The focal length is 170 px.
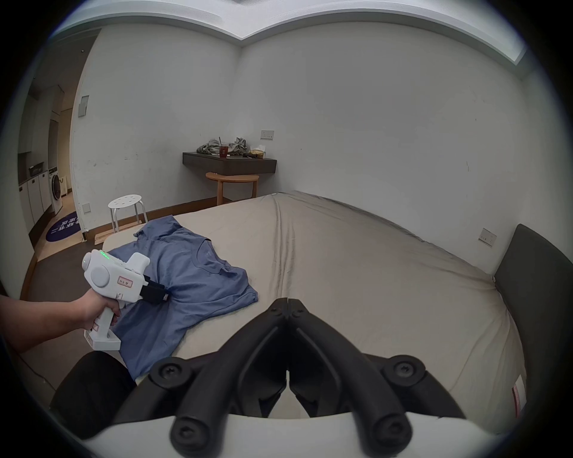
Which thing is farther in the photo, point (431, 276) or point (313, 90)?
point (313, 90)

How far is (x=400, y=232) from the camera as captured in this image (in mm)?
1056

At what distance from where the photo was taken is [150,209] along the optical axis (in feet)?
5.116

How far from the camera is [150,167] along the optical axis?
4.543ft

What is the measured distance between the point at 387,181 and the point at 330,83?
955 mm

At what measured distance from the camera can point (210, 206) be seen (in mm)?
2208

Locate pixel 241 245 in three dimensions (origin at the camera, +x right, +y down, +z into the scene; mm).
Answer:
(-172, 61, 633)

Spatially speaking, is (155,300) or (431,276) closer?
(155,300)

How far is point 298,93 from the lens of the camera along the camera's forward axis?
125.3 centimetres

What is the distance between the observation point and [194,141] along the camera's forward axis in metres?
1.662

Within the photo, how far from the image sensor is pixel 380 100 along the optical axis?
90.6 cm

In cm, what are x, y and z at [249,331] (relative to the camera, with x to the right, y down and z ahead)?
(-1.8, 4.9, 7.2)

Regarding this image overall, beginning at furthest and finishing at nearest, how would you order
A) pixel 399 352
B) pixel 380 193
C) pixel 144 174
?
pixel 144 174
pixel 380 193
pixel 399 352

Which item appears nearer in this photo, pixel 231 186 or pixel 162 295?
pixel 162 295

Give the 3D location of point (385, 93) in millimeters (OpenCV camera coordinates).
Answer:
(747, -1021, 858)

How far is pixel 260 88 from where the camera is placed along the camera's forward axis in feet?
4.751

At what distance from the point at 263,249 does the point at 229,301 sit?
0.274 metres

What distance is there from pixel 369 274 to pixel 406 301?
6.81 inches

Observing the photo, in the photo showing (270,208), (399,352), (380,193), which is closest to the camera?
(399,352)

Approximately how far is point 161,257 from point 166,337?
0.976 feet

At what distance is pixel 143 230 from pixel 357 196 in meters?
1.389

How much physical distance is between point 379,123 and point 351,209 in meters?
0.727

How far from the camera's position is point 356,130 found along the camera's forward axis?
1104 millimetres
